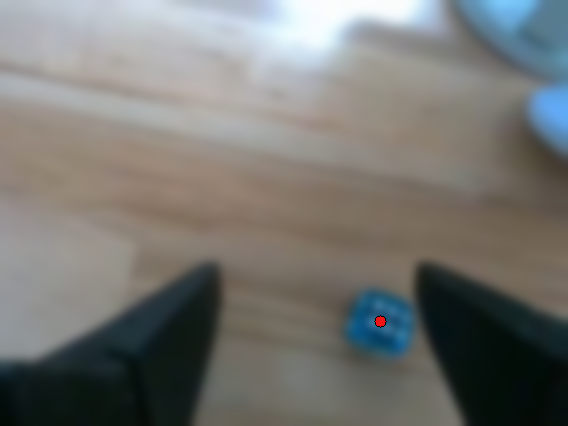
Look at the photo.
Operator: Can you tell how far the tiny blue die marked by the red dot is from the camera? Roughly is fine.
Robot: 4 inches.
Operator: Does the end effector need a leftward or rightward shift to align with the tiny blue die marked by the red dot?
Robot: Right.
